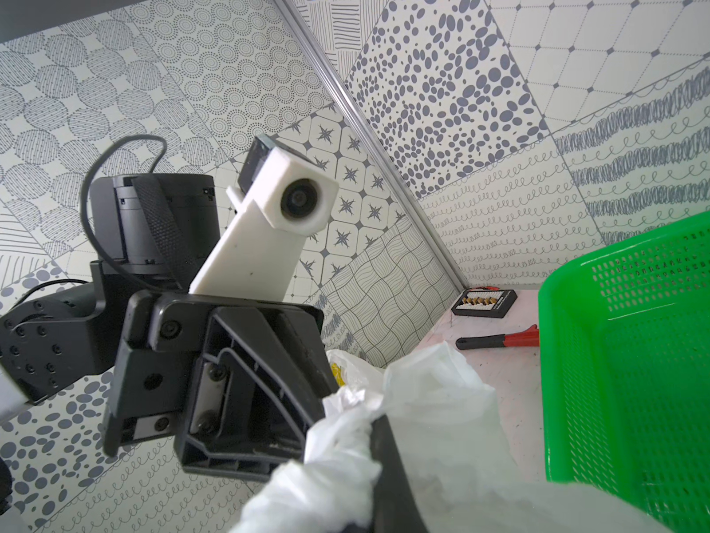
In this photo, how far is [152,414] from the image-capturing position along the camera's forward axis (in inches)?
5.36

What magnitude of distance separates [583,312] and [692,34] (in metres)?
0.321

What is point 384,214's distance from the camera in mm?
798

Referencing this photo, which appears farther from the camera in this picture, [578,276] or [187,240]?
[578,276]

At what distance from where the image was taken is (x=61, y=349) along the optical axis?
0.622 feet

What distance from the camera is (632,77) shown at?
347 mm

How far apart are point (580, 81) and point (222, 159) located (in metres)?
0.651

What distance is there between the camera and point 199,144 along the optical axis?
2.102 ft

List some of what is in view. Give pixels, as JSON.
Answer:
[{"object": "bag", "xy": [440, 416]}]

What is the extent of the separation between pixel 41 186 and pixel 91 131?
0.125 m

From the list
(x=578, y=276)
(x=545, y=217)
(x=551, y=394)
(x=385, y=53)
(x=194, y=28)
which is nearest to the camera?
(x=551, y=394)

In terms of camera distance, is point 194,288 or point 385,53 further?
point 385,53

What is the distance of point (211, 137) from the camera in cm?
65.0

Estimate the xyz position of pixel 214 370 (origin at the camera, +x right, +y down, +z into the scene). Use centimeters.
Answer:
(-5.9, 4.0, 12.8)

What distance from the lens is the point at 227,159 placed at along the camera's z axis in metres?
0.660

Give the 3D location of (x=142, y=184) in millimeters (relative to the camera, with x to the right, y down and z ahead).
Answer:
(-125, -45, 179)

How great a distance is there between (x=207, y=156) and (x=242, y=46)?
26.3 centimetres

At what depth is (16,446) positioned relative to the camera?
51.6 cm
